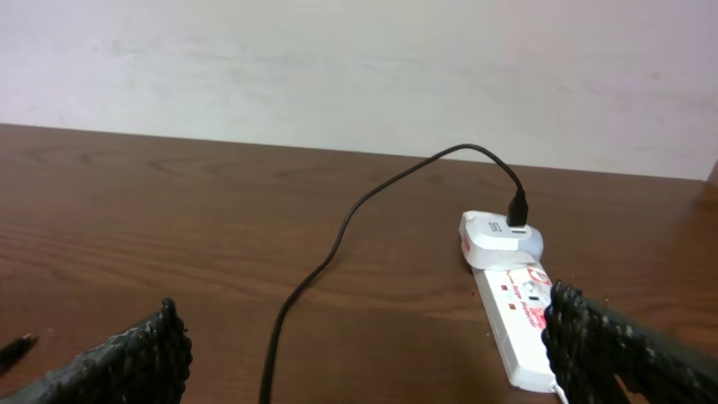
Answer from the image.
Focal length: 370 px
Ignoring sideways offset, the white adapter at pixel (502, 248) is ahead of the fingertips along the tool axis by 8.1 inches.
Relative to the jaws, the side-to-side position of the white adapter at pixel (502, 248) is 5.1 inches to the right.
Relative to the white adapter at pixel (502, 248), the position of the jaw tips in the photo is lower.
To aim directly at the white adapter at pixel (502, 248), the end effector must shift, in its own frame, down.
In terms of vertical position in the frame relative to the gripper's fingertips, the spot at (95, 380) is further down.
